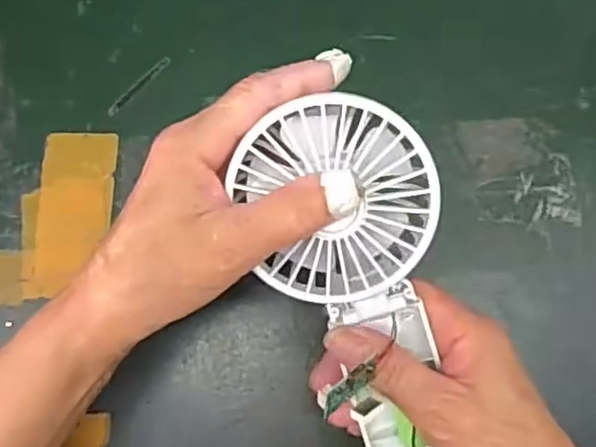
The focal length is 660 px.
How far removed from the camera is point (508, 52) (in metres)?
0.407

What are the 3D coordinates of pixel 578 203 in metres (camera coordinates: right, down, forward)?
(0.164, -0.013, 0.397)

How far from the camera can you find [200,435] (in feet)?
1.247

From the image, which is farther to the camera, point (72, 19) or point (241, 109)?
point (72, 19)

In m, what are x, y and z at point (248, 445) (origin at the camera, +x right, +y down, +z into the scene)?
(-0.029, 0.125, 0.381)

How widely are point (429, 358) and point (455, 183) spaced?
0.127 m

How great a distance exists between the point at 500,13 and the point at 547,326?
19.0 cm

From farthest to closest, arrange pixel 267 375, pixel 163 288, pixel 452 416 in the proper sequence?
pixel 267 375, pixel 452 416, pixel 163 288

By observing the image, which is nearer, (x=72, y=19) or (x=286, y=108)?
(x=286, y=108)

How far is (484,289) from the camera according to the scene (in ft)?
1.278

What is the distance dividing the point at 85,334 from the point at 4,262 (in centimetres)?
15.7

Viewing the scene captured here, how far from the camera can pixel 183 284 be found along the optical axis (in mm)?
255

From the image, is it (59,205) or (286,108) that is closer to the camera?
(286,108)

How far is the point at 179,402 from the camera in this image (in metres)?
0.382

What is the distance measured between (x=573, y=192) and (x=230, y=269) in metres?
0.238

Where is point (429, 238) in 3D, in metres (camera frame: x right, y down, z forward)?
(0.054, 0.006, 0.280)

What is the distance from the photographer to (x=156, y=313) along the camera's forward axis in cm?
26.4

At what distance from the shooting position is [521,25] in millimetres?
406

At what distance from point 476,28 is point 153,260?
0.266 meters

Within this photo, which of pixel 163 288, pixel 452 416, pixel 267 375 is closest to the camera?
pixel 163 288

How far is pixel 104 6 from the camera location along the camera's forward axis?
0.409 metres

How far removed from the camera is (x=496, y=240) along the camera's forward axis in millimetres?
394

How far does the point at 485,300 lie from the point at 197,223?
20.3 centimetres
